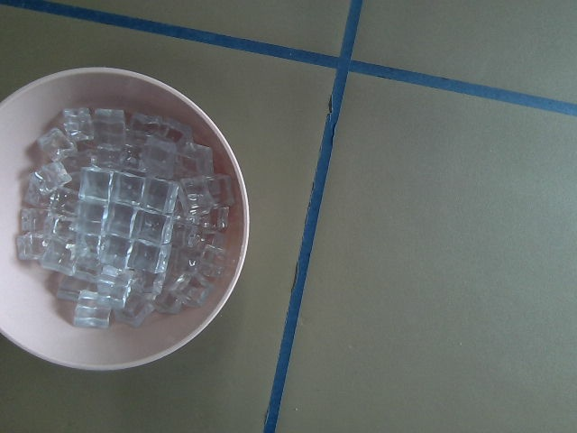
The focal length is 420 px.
Tell me the distance between the camera and the spot at pixel (198,237).
[1] 150 centimeters
[2] 70 centimeters
[3] 15 centimeters
[4] 32 centimeters
[4]
Estimate the camera's range to the spot at pixel (116,52).
[1] 70 centimeters
[2] 37 centimeters
[2]
Using depth, how far is the spot at pixel (491,310) from the spot at pixel (14,383)?
[1] 43 centimeters
[2] 73 centimeters
[1]
At what distance from the camera does the spot at pixel (14,383) appear?
[1] 16 centimeters
[2] 25 centimeters
[3] 38 centimeters
[3]
Tell me how far into the scene the spot at pixel (104,152) sits, measured from the camera.
[1] 32 centimeters
[2] 52 centimeters
[1]
What is the depth value of the spot at pixel (325,216)?
[1] 37 centimeters
[2] 19 centimeters
[3] 9 centimeters
[4] 5 centimeters
[1]
